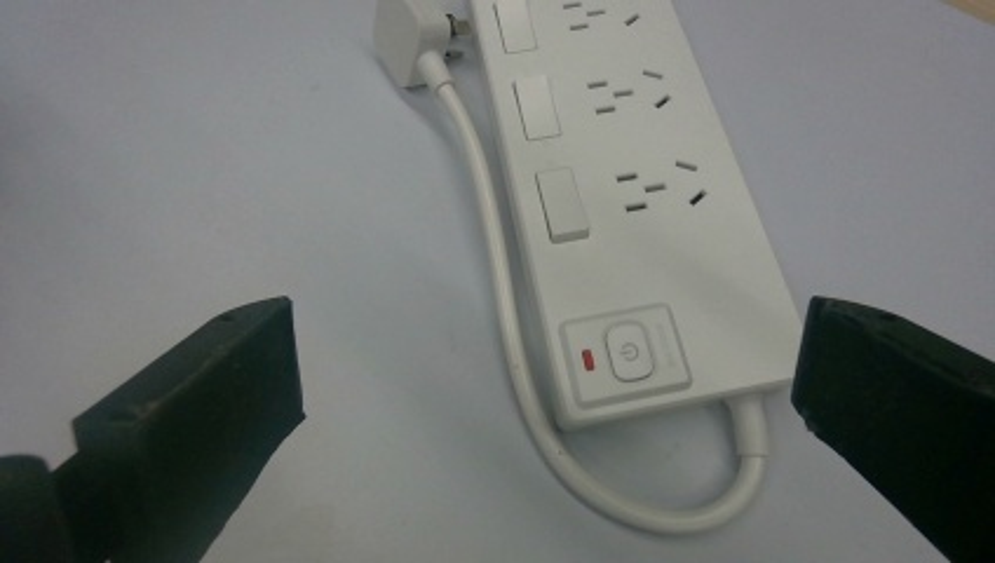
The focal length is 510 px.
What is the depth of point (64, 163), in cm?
23.2
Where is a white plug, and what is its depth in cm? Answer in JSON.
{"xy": [409, 36], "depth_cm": 21.3}
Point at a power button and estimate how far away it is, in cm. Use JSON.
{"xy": [630, 348], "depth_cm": 16.5}
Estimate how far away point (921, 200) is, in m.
0.21
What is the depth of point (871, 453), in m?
0.08
